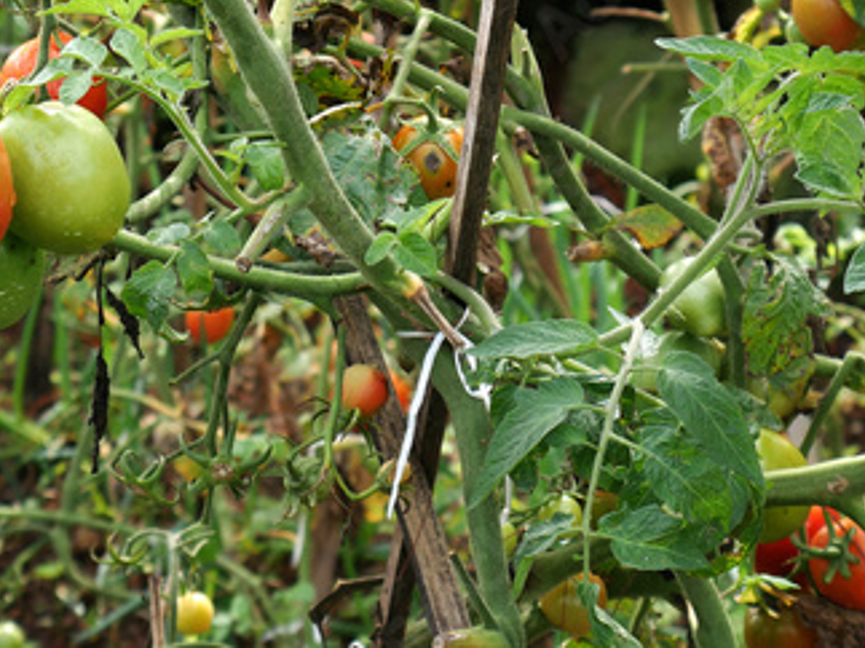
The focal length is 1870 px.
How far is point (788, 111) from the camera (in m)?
0.651
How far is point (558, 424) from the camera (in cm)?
65.3
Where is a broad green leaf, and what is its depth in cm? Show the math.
Location: (708, 413)
Endpoints: (668, 357), (759, 488)
Apparent span = √((759 - 668)² + (488 - 357)²) = 160 px
Actual span ≈ 5.4 cm
Depth = focal length × actual span / apparent span = 1870 × 5.4 / 160 = 63.1 cm
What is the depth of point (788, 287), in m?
0.779
